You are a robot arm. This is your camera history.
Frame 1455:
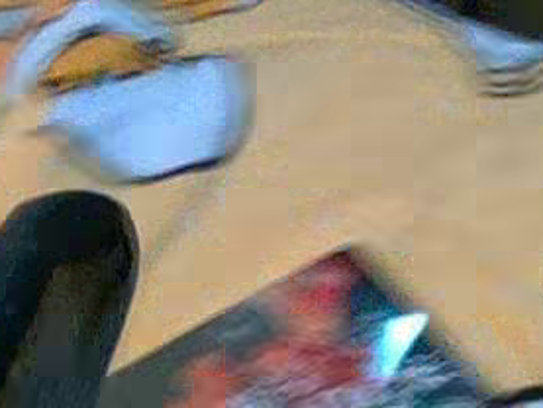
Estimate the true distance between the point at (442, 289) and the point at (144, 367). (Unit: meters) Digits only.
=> 0.126
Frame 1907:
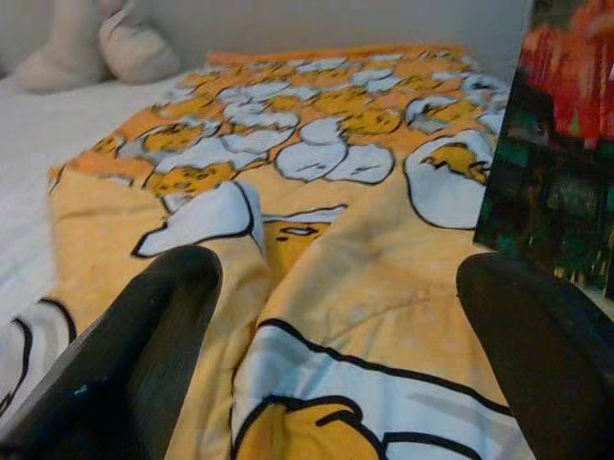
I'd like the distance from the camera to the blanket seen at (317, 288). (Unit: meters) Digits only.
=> 0.320
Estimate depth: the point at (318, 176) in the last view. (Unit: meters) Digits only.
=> 0.540
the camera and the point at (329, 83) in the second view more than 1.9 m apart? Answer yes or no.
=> No
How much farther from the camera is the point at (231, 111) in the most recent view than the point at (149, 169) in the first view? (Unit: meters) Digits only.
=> 0.399
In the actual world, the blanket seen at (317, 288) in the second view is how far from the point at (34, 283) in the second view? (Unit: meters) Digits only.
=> 0.308
